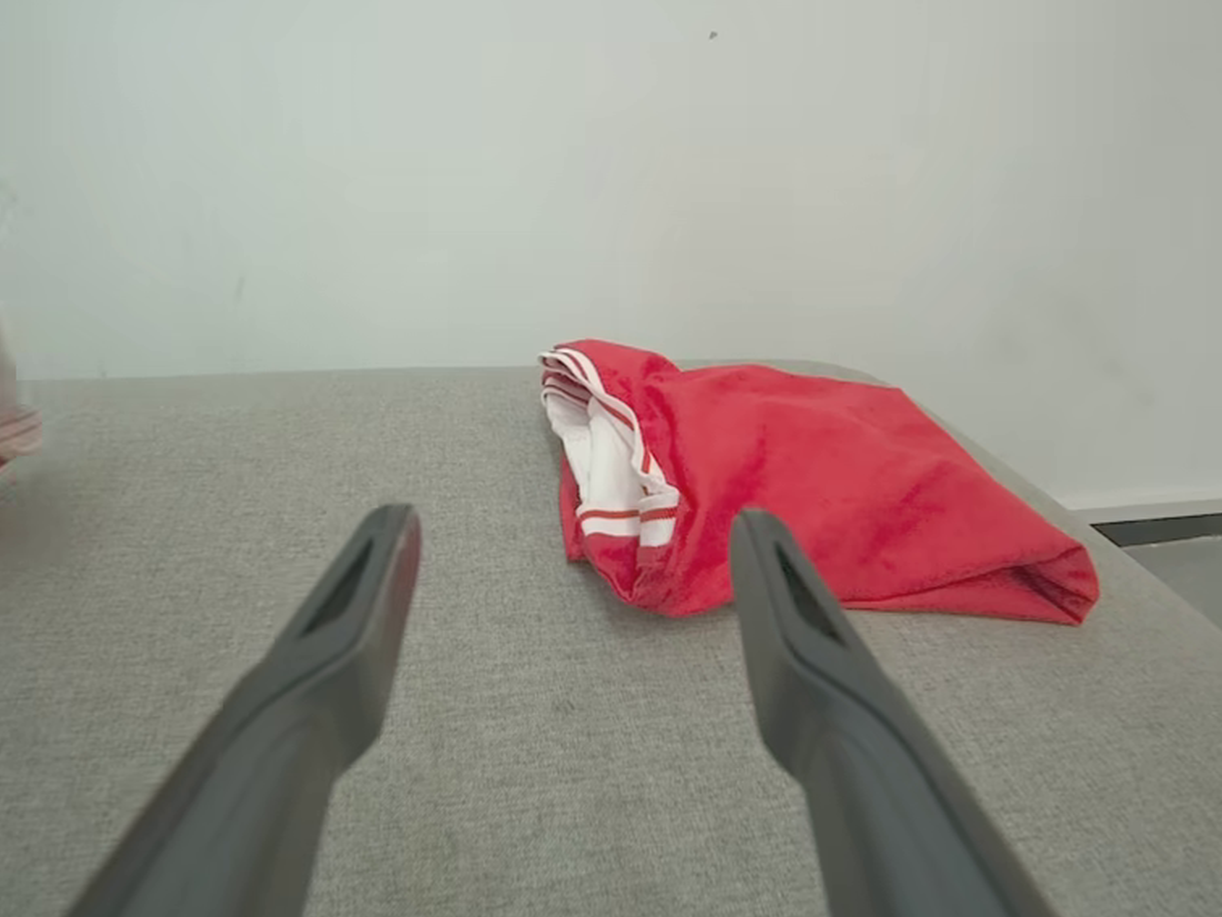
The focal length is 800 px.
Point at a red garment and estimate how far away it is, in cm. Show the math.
Position in the image: (695, 443)
Edge pixels: (561, 466), (1083, 549)
Size in the image = √((1083 − 561)² + (549 − 466)²) = 529 px
Physical size ≈ 19.8 cm
Depth = focal length × physical size / size in the image = 800 × 19.8 / 529 = 29.9 cm
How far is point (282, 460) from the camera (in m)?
0.353
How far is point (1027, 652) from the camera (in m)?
0.285
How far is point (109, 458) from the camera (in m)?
0.346
